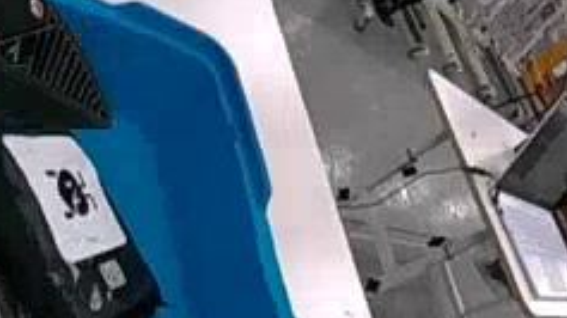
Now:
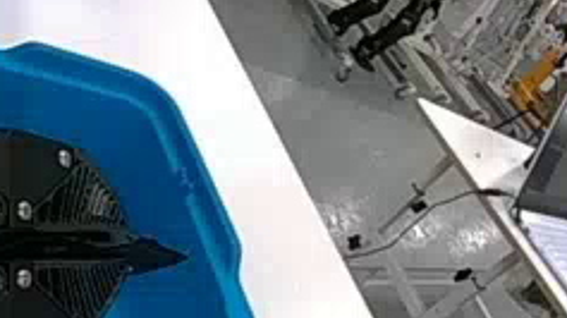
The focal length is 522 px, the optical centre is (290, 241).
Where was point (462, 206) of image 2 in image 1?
[449, 179]
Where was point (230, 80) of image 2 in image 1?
[268, 35]
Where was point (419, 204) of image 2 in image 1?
[410, 169]
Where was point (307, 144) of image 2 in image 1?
[314, 89]
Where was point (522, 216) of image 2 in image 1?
[500, 197]
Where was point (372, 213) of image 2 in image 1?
[363, 168]
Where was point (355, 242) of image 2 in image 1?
[344, 194]
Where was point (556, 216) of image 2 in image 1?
[531, 202]
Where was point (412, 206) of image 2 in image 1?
[403, 170]
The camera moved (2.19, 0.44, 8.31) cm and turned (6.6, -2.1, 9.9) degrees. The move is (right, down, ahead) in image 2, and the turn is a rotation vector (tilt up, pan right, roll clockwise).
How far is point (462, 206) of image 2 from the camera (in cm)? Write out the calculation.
In image 1: (449, 179)
Lens distortion: small
Corrected for the turn = (449, 179) rotated by (-6.6, 2.1, -9.9) degrees = (460, 211)
Disparity in y = 211 - 206 = 5 px, too small to triangulate
Depth ≈ 306.2 cm
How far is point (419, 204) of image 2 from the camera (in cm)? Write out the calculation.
In image 1: (410, 169)
Lens distortion: small
Corrected for the turn = (410, 169) rotated by (-6.6, 2.1, -9.9) degrees = (420, 208)
Disparity in y = 208 - 204 = 4 px, too small to triangulate
Depth ≈ 122.7 cm
